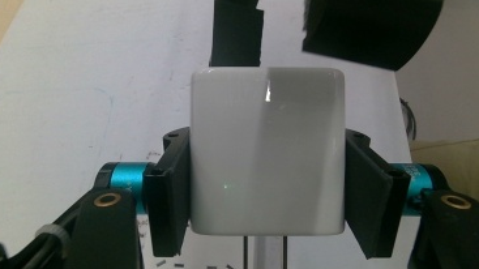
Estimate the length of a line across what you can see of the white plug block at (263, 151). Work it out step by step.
True span ≈ 4.1 cm
Edges: (191, 151), (343, 151)
Span in pixels = 343 − 191 = 152 px
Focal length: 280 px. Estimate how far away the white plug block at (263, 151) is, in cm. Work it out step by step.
Depth = focal length × true span ÷ span in pixels = 280 × 4.1 ÷ 152 = 7.6 cm
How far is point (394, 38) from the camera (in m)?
0.074
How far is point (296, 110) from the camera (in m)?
0.075
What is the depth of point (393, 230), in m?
0.065
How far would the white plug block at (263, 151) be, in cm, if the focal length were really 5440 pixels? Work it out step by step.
Depth = focal length × true span ÷ span in pixels = 5440 × 4.1 ÷ 152 = 146.7 cm
